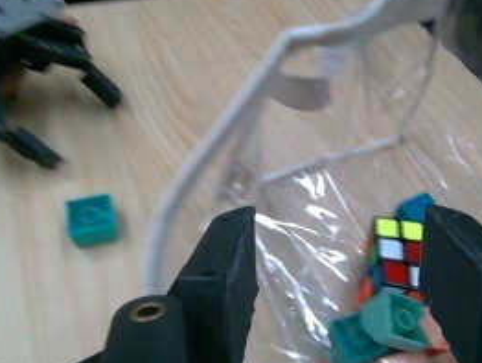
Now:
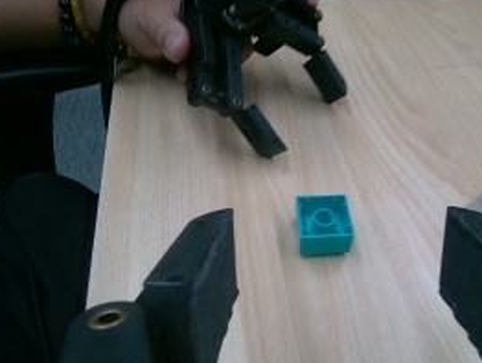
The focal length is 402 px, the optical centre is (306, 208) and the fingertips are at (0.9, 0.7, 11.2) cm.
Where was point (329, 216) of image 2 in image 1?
[95, 213]
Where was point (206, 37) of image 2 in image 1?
out of view
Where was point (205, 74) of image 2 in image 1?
out of view
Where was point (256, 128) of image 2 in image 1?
[28, 146]
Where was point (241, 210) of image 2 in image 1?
[27, 219]
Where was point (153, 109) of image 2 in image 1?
out of view
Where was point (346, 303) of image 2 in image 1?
[117, 280]
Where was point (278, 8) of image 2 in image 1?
[31, 33]
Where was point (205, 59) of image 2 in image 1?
out of view
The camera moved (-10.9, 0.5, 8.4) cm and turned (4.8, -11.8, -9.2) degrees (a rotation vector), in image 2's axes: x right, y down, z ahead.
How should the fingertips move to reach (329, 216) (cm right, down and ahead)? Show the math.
Match in image 1: (95, 213)
Lens distortion: small
Corrected for the turn = (95, 213) rotated by (-4.8, 11.8, 9.2) degrees = (190, 220)
Parallax in x = 190 − 329 = -139 px
Pixels from centre = 190 − 306 = -116 px
Depth = (focal length × move right − pixels from centre × move ahead) ÷ parallax = (402 × (-10.9) − (-116) × 8.4) ÷ (-139) = (-4381.8 − (-974.4)) ÷ (-139) = -3407.4 ÷ (-139) = 24.5 cm
Right of the camera = (x − centre x) × depth ÷ focal length = (329 − 306) × 24.5 ÷ 402 = 1.4 cm
Down from the camera = (y − centre y) × depth ÷ focal length = (216 − 208) × 24.5 ÷ 402 = 0.5 cm
Offset = (right, down, depth) − fingertips = (1.4, 0.5, 24.5) − (0.9, 0.7, 11.2) = (0.5, -0.2, 13.3) cm
Between the fingers? no
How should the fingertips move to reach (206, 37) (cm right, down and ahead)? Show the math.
Match in image 1: out of view, so can't triangulate
Depth by eye ≈ 26.0 cm
Right of the camera = (x − centre x) × depth ÷ focal length = (206 − 306) × 26.0 ÷ 402 = -6.5 cm
Down from the camera = (y − centre y) × depth ÷ focal length = (37 − 208) × 26.0 ÷ 402 = -11.1 cm
Offset = (right, down, depth) − fingertips = (-6.5, -11.1, 26.0) − (0.9, 0.7, 11.2) = (-7.4, -11.8, 14.8) cm
Between the fingers? no
